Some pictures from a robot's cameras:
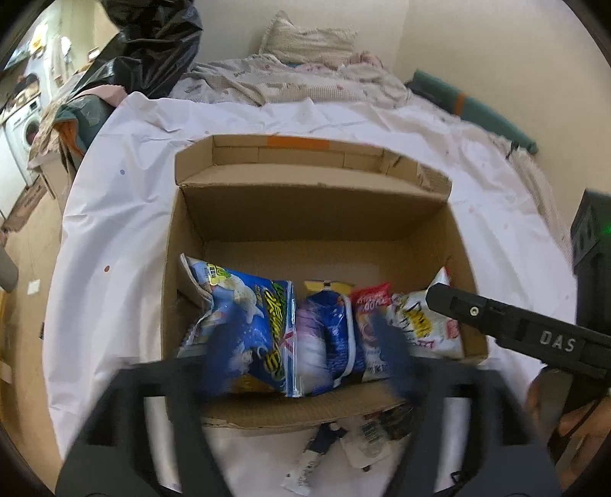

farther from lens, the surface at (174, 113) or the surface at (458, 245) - The surface at (174, 113).
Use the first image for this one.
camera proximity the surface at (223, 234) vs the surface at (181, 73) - The surface at (223, 234).
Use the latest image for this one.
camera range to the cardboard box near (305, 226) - 25.4 centimeters.
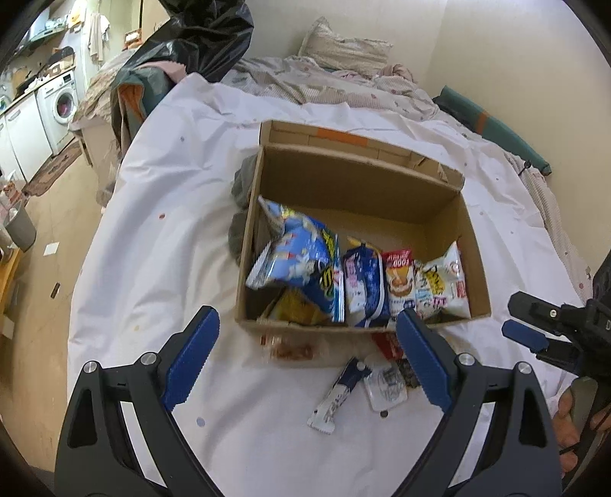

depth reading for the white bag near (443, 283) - 25.7 centimeters.
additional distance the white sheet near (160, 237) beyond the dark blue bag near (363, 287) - 4.1 centimeters.
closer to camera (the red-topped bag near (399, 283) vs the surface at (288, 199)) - The red-topped bag near (399, 283).
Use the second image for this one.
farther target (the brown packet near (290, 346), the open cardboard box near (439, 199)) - The open cardboard box.
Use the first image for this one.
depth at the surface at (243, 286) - 16.1 centimeters.
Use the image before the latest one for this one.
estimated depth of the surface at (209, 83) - 65.8 centimeters.
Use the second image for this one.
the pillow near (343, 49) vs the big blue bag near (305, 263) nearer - The big blue bag.
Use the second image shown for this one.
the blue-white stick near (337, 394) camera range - 20.2 centimeters.
